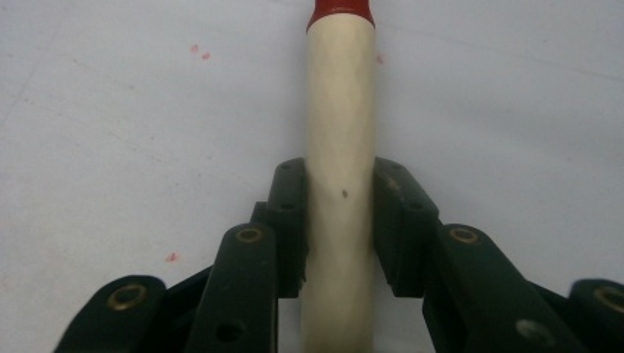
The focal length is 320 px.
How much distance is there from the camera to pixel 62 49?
0.431ft

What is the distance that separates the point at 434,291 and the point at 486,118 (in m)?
0.080

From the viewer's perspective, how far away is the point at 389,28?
0.132 meters

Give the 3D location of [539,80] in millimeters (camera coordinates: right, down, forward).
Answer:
(90, -38, 126)

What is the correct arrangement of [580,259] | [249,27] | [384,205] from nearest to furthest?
[384,205]
[580,259]
[249,27]

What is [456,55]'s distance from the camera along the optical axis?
0.421 feet

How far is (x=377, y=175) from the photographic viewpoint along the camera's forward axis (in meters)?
0.087

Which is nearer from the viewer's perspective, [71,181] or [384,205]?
[384,205]

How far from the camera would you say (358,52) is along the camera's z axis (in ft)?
0.302

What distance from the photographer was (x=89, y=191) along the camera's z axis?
0.383 ft

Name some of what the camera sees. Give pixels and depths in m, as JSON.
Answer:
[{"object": "handle", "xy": [339, 111], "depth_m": 0.089}]

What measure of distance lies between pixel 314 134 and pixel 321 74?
18mm

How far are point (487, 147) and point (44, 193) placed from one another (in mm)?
165

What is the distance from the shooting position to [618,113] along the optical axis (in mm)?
122

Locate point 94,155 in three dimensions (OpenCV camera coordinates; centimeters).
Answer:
(-8.2, -0.8, 12.0)

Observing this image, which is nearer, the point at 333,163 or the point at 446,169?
the point at 333,163

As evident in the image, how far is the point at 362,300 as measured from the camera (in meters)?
0.082

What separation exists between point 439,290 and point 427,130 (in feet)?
0.226
